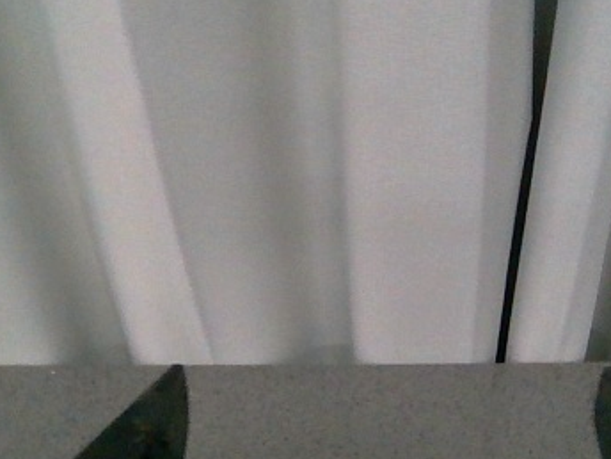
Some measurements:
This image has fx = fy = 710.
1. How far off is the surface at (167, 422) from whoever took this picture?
Approx. 0.086 m.
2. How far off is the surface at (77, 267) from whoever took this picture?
Approx. 0.612 m.
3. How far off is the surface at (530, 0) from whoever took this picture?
Approx. 0.423 m.
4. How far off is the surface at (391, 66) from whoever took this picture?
Approx. 0.444 m.
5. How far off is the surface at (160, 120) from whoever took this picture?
Approx. 0.469 m.
